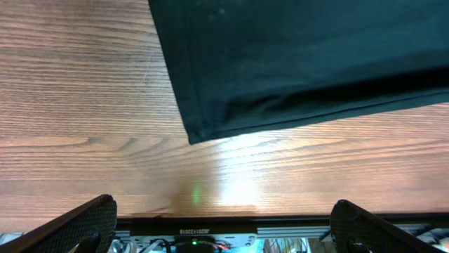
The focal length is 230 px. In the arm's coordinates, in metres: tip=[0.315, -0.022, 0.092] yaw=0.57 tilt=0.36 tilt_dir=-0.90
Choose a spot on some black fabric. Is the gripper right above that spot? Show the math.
Black fabric: at (283, 63)
Spot straight below the gripper: (219, 73)
Error right in the picture: about 0.045 m
Error up in the picture: about 0.007 m
Picture right, in the arm's axes = (cos(yaw), sin(yaw)) = (cos(0.57), sin(0.57)) = (0.842, 0.540)
Picture up, in the arm's axes = (-sin(yaw), cos(yaw)) = (-0.540, 0.842)
Move = error right * picture right + error up * picture up = 0.045 * (0.842, 0.540) + 0.007 * (-0.540, 0.842) = (0.034, 0.030) m
Target = tip + move = (0.315, -0.022) + (0.034, 0.030) = (0.349, 0.008) m
Distance to move = sqrt(0.034^2 + 0.030^2) = 0.045 m
Lined up (within 0.02 m)? 0.045 >= 0.02, so no
